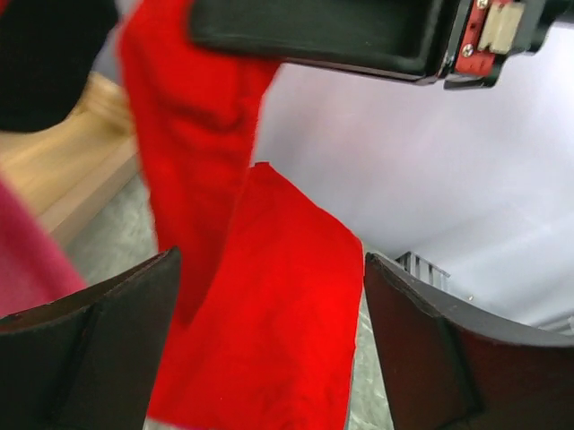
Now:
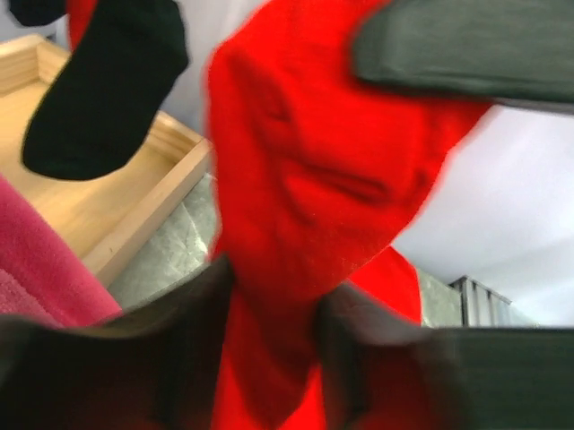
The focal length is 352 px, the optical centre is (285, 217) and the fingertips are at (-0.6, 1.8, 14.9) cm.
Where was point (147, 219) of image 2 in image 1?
[99, 187]
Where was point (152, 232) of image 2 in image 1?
[105, 202]
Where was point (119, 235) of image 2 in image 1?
[71, 200]
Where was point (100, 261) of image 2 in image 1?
[52, 223]
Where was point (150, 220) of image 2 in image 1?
[102, 189]
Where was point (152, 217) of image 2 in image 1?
[104, 186]
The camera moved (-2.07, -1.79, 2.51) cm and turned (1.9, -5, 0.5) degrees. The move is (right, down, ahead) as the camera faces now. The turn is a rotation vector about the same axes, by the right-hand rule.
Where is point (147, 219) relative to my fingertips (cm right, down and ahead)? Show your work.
Match in image 1: (99, 187)
Lens distortion: small
Corrected for the turn = (99, 187) rotated by (-1.9, 5, -0.5) degrees = (137, 201)
Parallax in y = 201 - 219 = -18 px
Pixels from centre = 201 - 217 = -16 px
Depth = (focal length * move down - pixels from centre * move ahead) / parallax = (352 * (-1.79) - (-16) * 2.51) / (-18) = (-630.08 - (-40.16)) / (-18) = -589.92 / (-18) = 32.8 cm
Right of the camera = (x - centre x) * depth / focal length = (147 - 285) * 32.8 / 352 = -12.9 cm
Down from the camera = (y - centre y) * depth / focal length = (219 - 217) * 32.8 / 352 = 0.2 cm
Offset = (right, down, depth) - fingertips = (-12.9, 0.2, 32.8) - (-0.6, 1.8, 14.9) = (-12.3, -1.6, 17.9) cm
Would the fingertips close on that exact spot? no
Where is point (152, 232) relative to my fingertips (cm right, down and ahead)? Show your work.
Match in image 1: (105, 202)
Lens distortion: small
Corrected for the turn = (105, 202) rotated by (-1.9, 5, -0.5) degrees = (142, 215)
Parallax in y = 215 - 232 = -17 px
Pixels from centre = 215 - 217 = -2 px
Depth = (focal length * move down - pixels from centre * move ahead) / parallax = (352 * (-1.79) - (-2) * 2.51) / (-17) = (-630.08 - (-5.02)) / (-17) = -625.06 / (-17) = 36.8 cm
Right of the camera = (x - centre x) * depth / focal length = (152 - 285) * 36.8 / 352 = -13.9 cm
Down from the camera = (y - centre y) * depth / focal length = (232 - 217) * 36.8 / 352 = 1.6 cm
Offset = (right, down, depth) - fingertips = (-13.9, 1.6, 36.8) - (-0.6, 1.8, 14.9) = (-13.3, -0.2, 21.9) cm
Would the fingertips close on that exact spot? no
